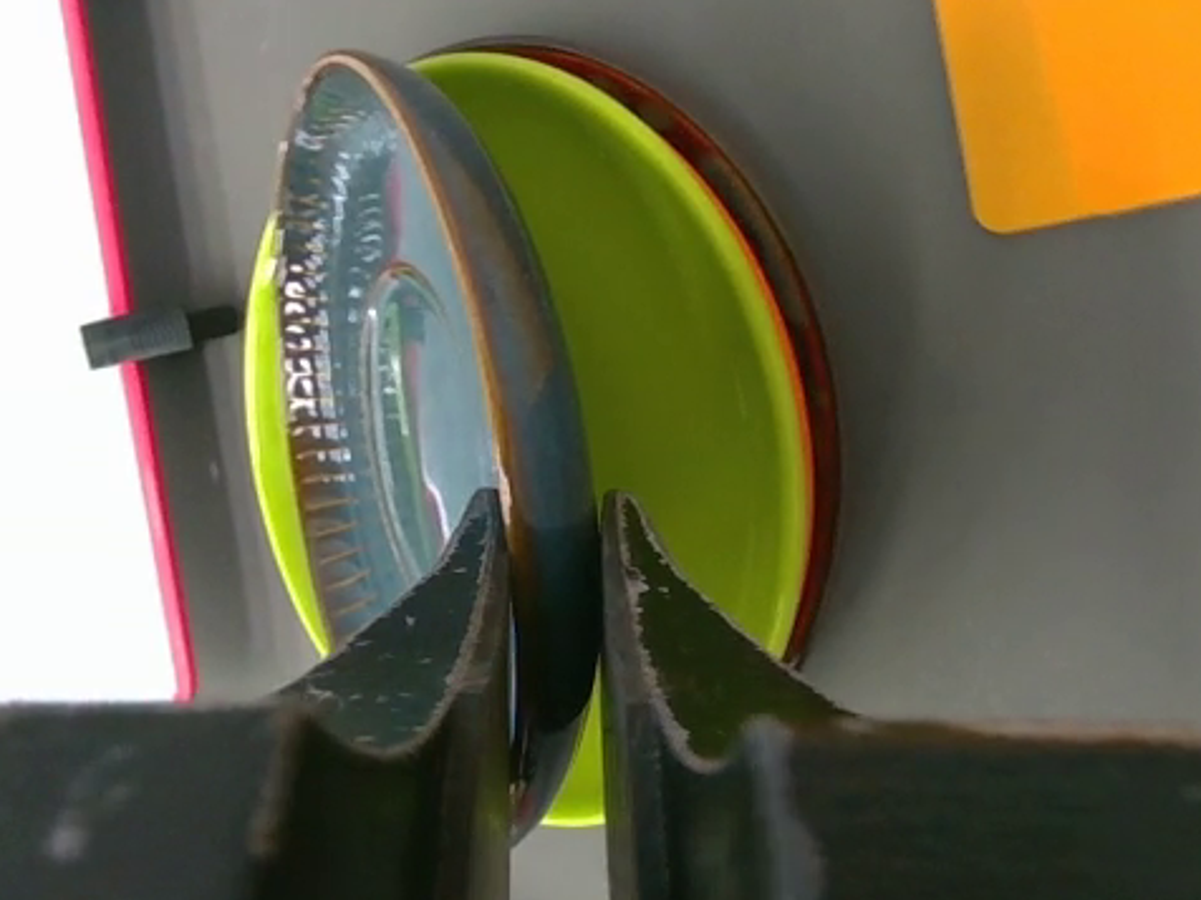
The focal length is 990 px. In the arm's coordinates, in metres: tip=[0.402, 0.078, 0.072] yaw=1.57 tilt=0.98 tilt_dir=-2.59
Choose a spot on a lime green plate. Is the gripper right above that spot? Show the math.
Lime green plate: pixel (669, 313)
Going straight down, the gripper lands at: (696, 477)
Gap right in the picture ≈ -0.005 m
Gap up in the picture ≈ 0.030 m
Picture right, in the arm's axes = (cos(yaw), sin(yaw)) = (cos(1.57), sin(1.57)) = (0.001, 1.000)
Picture up, in the arm's axes = (-sin(yaw), cos(yaw)) = (-1.000, 0.001)
Move = gap right × picture right + gap up × picture up = -0.005 × (0.001, 1.000) + 0.030 × (-1.000, 0.001) = (-0.030, -0.005) m
Target = tip + move = (0.402, 0.078) + (-0.030, -0.005) = (0.372, 0.073) m
Length of the move = √((-0.030)² + (-0.005)²) = 0.030 m
Lined up (within 0.02 m)? 0.030 ≥ 0.02, so no
